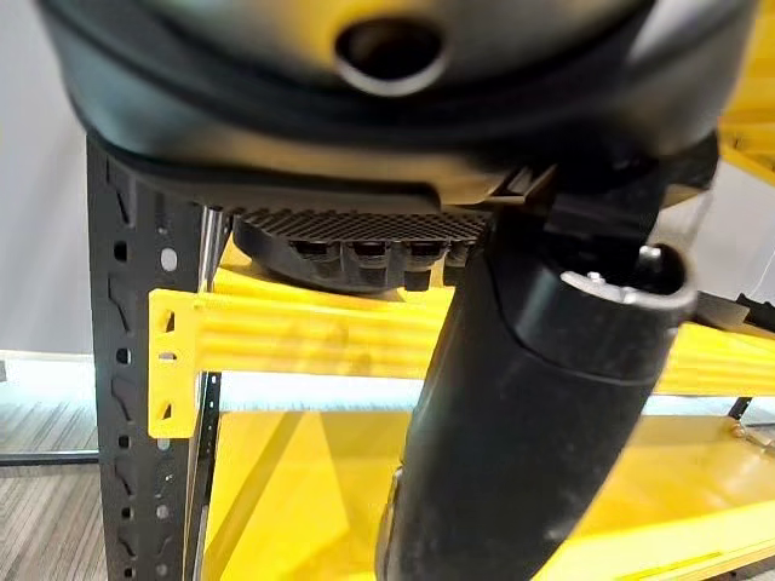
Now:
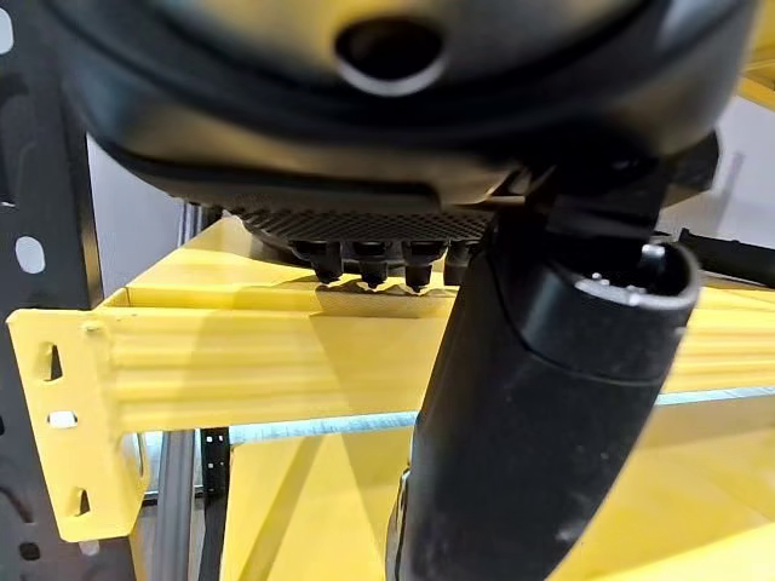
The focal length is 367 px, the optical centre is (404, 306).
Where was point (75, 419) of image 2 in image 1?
[175, 358]
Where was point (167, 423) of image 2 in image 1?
[228, 366]
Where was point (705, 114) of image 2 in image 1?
on the gripper
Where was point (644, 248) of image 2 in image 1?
on the gripper
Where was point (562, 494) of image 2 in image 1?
on the gripper
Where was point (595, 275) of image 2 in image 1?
on the gripper
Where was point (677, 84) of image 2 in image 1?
on the gripper
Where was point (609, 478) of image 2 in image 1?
on the gripper
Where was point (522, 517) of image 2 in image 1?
on the gripper
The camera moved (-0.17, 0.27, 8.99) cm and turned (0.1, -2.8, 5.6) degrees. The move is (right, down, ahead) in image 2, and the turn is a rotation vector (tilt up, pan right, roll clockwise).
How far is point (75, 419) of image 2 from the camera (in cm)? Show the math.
In image 1: (175, 358)
Lens distortion: small
Corrected for the turn = (175, 358) rotated by (-0.1, 2.8, -5.6) degrees = (205, 378)
Shift in x = 205 - 75 = 130 px
Pixels from centre = 205 - 404 = -199 px
Depth = (focal length * move right - pixels from centre * move ahead) / shift = (367 * (-0.17) - (-199) * 8.99) / 130 = (-62.39 - (-1789.01)) / 130 = 1726.62 / 130 = 13.3 cm
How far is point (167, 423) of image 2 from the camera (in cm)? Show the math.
In image 1: (228, 366)
Lens distortion: small
Corrected for the turn = (228, 366) rotated by (-0.1, 2.8, -5.6) degrees = (256, 381)
Shift in x = 256 - 167 = 89 px
Pixels from centre = 256 - 404 = -148 px
Depth = (focal length * move right - pixels from centre * move ahead) / shift = (367 * (-0.17) - (-148) * 8.99) / 89 = (-62.39 - (-1330.52)) / 89 = 1268.13 / 89 = 14.2 cm
